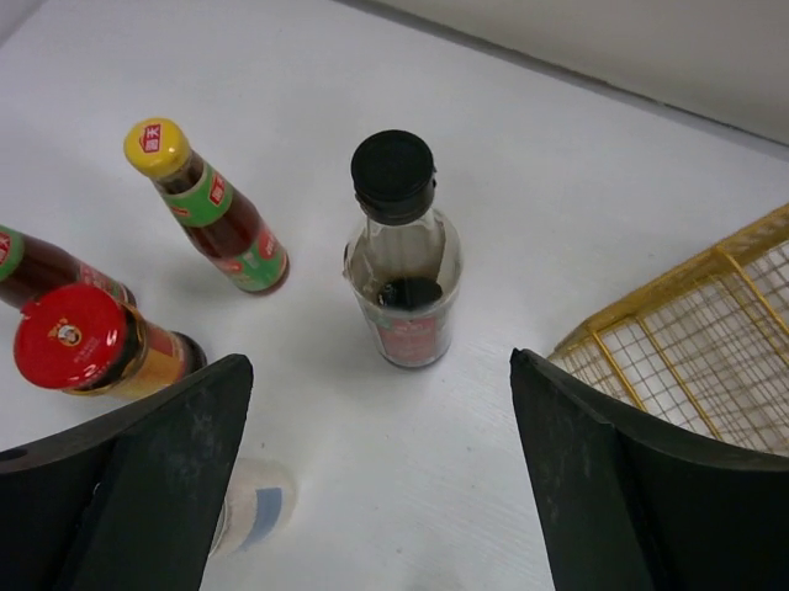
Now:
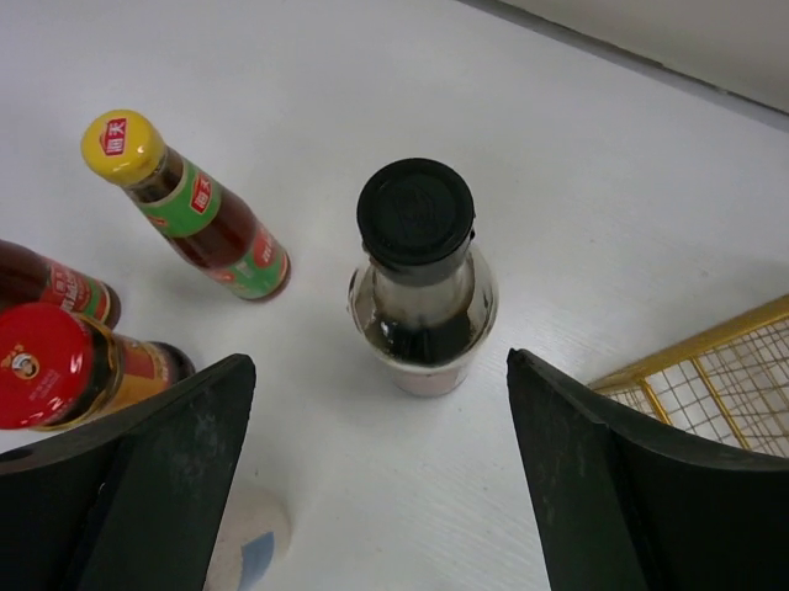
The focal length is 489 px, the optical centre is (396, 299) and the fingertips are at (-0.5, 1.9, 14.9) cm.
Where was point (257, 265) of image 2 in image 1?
[261, 256]
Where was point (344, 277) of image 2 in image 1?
[338, 260]
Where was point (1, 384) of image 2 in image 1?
[47, 351]
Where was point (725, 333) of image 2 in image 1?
[663, 294]
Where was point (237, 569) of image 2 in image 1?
[250, 515]
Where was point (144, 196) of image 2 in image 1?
[171, 189]
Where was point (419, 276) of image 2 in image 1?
[398, 213]
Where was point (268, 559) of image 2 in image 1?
[275, 517]
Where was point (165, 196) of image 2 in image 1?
[189, 189]
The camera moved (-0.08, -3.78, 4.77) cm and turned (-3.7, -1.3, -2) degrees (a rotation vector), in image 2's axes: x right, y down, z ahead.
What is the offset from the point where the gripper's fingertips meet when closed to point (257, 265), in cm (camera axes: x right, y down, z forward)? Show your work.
In image 1: (261, 256)
Lens distortion: small
Without the rotation = (261, 256) rotated by (3.7, 1.3, 2) degrees = (274, 220)
Shift in y = 220 − 265 = -45 px
Pixels from centre = 220 − 299 = -79 px
Depth = (focal length × move down − pixels from centre × move ahead) / shift = (489 × (-3.78) − (-79) × 4.77) / (-45) = (-1848.42 − (-376.83)) / (-45) = -1471.59 / (-45) = 32.7 cm
Right of the camera = (x − centre x) × depth / focal length = (257 − 396) × 32.7 / 489 = -9.3 cm
Down from the camera = (y − centre y) × depth / focal length = (265 − 299) × 32.7 / 489 = -2.3 cm
From the fingertips = (right, down, depth) − fingertips = (-9.3, -2.3, 32.7) − (-0.5, 1.9, 14.9) = (-8.8, -4.2, 17.8) cm
If I closed now, would that point be between the fingertips? no
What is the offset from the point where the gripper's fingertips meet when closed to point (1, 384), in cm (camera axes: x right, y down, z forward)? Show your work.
In image 1: (47, 351)
Lens distortion: small
Without the rotation = (47, 351) rotated by (3.7, 1.3, 2) degrees = (64, 307)
Shift in y = 307 − 384 = -77 px
Pixels from centre = 307 − 299 = 8 px
Depth = (focal length × move down − pixels from centre × move ahead) / shift = (489 × (-3.78) − 8 × 4.77) / (-77) = (-1848.42 − 38.16) / (-77) = -1886.58 / (-77) = 24.5 cm
Right of the camera ≈ -20.1 cm
Down from the camera ≈ 4.4 cm
From the fingertips = (right, down, depth) − fingertips = (-20.1, 4.4, 24.5) − (-0.5, 1.9, 14.9) = (-19.6, 2.5, 9.6) cm
If I closed now, would that point be between the fingertips? no
